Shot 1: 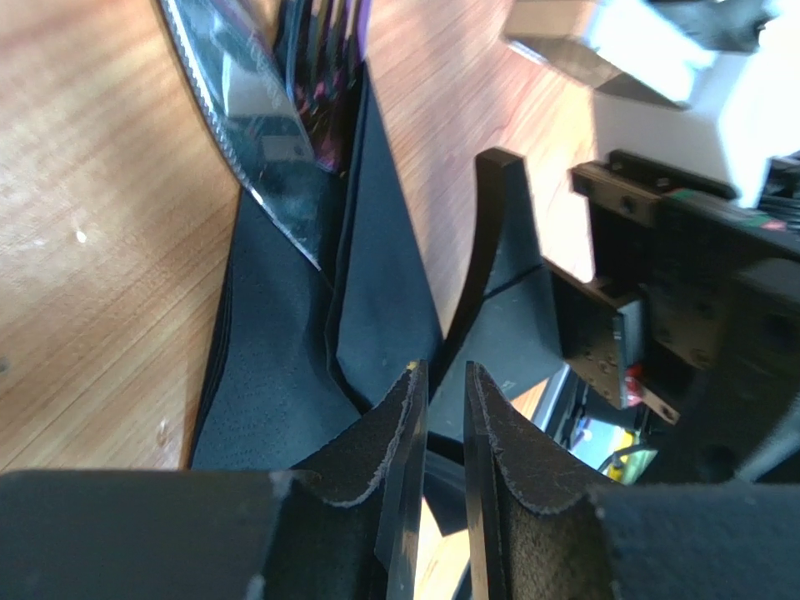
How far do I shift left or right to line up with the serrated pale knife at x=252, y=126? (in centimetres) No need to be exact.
4 centimeters to the left.

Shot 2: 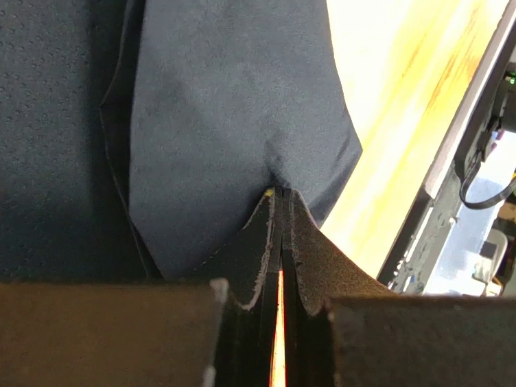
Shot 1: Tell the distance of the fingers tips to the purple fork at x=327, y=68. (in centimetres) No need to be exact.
9 centimeters.

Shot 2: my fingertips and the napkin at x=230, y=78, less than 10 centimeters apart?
Yes.

